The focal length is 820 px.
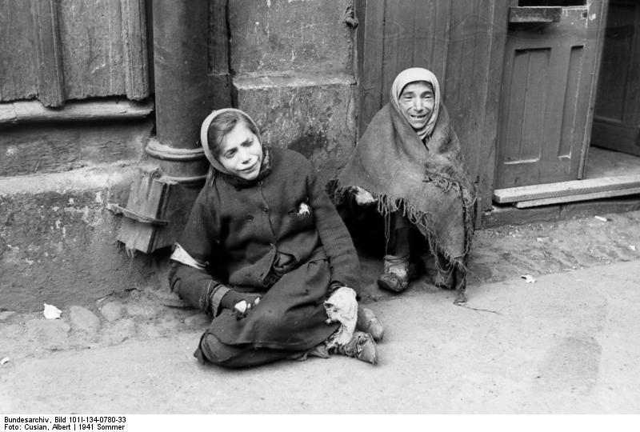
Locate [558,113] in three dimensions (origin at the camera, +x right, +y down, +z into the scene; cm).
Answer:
(149, -64, 513)

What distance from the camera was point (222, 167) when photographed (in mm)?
3521

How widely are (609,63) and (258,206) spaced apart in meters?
3.91

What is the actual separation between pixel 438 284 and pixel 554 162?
1514 mm

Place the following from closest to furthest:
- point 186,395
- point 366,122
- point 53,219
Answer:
point 186,395, point 53,219, point 366,122

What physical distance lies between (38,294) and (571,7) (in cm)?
343

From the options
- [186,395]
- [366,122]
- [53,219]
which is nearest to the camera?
[186,395]

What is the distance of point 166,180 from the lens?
12.6 feet

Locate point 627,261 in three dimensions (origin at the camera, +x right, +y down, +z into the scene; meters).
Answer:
(1.74, 0.26, 4.67)

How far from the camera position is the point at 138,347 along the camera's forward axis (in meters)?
3.59

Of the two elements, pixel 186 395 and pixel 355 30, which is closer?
pixel 186 395

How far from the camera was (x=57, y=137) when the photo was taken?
3.80m

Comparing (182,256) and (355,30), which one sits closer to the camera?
(182,256)

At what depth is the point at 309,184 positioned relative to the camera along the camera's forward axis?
12.0 feet

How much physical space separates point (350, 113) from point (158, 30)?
1.18m

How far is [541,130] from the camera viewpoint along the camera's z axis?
5.12 meters

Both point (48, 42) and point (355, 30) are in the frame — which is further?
point (355, 30)

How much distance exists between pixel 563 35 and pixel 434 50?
3.22 feet

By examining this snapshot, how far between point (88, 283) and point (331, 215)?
1.21 metres

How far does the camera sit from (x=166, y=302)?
3949 millimetres

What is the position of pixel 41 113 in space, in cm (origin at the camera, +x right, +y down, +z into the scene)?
(-124, -46, 368)

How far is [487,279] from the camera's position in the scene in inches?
172

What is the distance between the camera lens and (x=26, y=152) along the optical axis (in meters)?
3.75
